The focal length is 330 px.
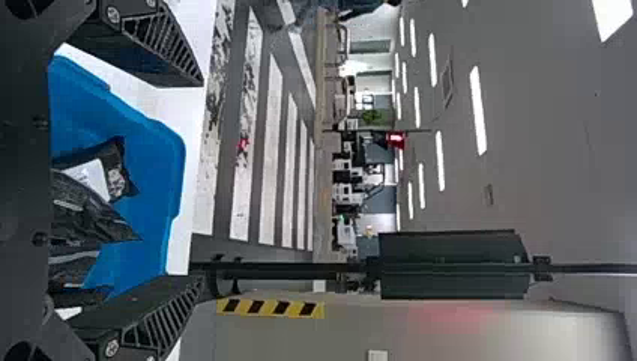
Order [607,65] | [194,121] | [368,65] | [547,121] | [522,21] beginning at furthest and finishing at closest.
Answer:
1. [368,65]
2. [522,21]
3. [547,121]
4. [607,65]
5. [194,121]

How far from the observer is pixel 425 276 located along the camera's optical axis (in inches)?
62.78

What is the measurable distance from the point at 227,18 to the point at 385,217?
7.806m

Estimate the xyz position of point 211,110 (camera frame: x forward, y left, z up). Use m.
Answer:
(2.373, 0.820, 0.499)

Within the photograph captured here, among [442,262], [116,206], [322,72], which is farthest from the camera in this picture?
[322,72]

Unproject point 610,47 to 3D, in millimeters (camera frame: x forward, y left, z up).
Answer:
(2153, -1905, 874)

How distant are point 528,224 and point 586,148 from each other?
1106 mm

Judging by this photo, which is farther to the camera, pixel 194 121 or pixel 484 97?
pixel 484 97

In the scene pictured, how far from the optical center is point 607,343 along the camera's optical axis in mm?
1981

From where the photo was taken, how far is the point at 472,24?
4742 millimetres

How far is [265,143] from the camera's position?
3625 mm

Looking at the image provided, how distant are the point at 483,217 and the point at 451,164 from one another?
1663mm

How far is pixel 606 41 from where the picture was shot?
84.83 inches

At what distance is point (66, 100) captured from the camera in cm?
35.3

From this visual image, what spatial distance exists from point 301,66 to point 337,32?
9.410ft

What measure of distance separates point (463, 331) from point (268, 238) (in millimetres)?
2236

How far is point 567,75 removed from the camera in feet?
8.514

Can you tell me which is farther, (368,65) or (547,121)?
(368,65)

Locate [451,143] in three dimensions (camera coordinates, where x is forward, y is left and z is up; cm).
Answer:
(585.6, -229.8, 63.6)

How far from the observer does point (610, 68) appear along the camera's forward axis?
2151 mm

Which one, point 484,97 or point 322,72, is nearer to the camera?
point 484,97

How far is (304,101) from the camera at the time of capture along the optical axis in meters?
5.963

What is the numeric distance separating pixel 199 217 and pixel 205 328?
2.497 ft
